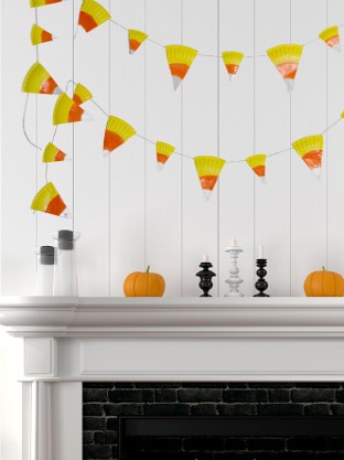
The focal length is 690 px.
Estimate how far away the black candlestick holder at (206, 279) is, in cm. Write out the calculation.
Opposite edges: (201, 262), (210, 297)
Real span: about 14.2 cm
Apparent span = sqrt((210 - 201)^2 + (297 - 262)^2) = 36 px
Distance from the camera = focal length * real span / apparent span = 690 * 14.2 / 36 = 272.2 cm
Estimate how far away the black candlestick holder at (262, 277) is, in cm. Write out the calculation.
Opposite edges: (261, 257), (261, 297)
Real span: about 15.6 cm
Apparent span = 297 - 257 = 40 px
Distance from the camera = focal length * real span / apparent span = 690 * 15.6 / 40 = 269.1 cm
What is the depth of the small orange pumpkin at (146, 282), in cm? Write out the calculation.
Opposite edges: (123, 282), (165, 282)
Real span: about 16.3 cm
Apparent span = 165 - 123 = 42 px
Distance from the camera = focal length * real span / apparent span = 690 * 16.3 / 42 = 267.8 cm
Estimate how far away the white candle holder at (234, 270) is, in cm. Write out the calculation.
Opposite edges: (234, 243), (233, 296)
Real span: about 20.7 cm
Apparent span = sqrt((234 - 233)^2 + (296 - 243)^2) = 53 px
Distance from the camera = focal length * real span / apparent span = 690 * 20.7 / 53 = 269.5 cm
